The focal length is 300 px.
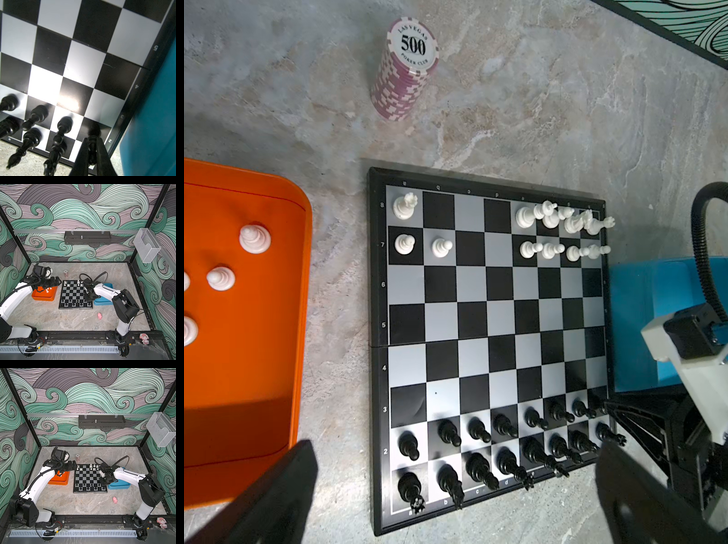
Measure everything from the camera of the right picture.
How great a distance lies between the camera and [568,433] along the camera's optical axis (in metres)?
0.325

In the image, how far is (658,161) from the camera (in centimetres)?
45.3

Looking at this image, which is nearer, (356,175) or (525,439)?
(356,175)

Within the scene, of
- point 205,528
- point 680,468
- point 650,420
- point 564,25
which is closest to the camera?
point 205,528

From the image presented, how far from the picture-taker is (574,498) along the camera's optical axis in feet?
1.127

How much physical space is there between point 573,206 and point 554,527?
1.097ft

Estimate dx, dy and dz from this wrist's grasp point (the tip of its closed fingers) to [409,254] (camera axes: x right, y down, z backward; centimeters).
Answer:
(-4.0, -6.7, -17.5)

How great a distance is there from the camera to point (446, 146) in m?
0.310

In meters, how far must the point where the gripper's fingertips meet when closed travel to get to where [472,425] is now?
0.204

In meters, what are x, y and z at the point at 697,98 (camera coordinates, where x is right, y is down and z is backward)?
(0.394, -0.264, -0.507)

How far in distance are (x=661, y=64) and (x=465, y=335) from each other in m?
0.499

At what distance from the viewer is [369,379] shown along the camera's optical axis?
0.261m

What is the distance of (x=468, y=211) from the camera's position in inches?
11.64

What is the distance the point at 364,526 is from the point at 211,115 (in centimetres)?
32.7

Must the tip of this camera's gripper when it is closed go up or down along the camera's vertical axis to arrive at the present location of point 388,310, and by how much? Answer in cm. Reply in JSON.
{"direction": "up", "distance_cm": 2.3}

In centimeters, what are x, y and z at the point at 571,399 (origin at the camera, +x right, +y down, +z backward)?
(12.7, 13.0, -33.1)

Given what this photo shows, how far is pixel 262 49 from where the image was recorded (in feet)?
0.813

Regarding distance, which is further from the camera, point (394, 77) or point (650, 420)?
point (650, 420)

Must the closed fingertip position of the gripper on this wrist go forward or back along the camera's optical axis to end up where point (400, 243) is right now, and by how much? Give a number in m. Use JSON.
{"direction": "forward", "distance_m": 0.166}

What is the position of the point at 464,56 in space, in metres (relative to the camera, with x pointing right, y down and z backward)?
(0.009, -0.212, -0.327)

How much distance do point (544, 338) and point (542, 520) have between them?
0.607 ft

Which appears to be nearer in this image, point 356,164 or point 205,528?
point 205,528

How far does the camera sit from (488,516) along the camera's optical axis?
29.8cm

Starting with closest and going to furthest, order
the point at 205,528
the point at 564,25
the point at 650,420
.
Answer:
1. the point at 205,528
2. the point at 650,420
3. the point at 564,25

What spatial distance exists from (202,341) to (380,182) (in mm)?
170

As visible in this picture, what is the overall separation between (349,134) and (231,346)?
0.184 m

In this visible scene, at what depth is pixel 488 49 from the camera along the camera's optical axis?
340 millimetres
